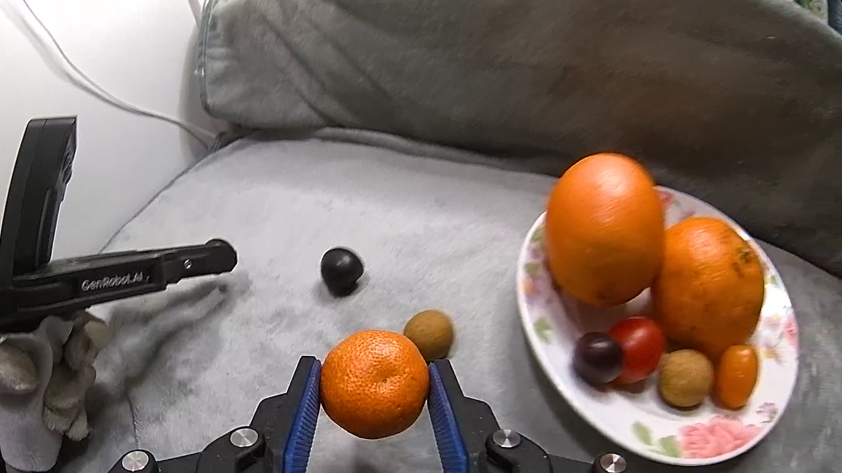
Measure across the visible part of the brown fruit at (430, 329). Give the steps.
Real span ≈ 2.6 cm
Edges: (416, 313), (449, 352)
Apparent span = √((449 - 416)² + (352 - 313)²) = 51 px
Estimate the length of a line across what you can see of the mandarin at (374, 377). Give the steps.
Real span ≈ 3.6 cm
Edges: (374, 329), (374, 439)
Apparent span = 439 - 329 = 110 px
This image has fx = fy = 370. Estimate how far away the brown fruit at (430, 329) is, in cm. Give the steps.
Distance = focal length · real span / apparent span = 370 · 2.6 / 51 = 18.9 cm
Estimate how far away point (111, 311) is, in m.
0.269
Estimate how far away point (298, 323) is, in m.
0.222
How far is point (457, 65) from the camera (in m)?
0.242
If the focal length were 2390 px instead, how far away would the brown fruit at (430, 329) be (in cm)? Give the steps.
Distance = focal length · real span / apparent span = 2390 · 2.6 / 51 = 121.8 cm
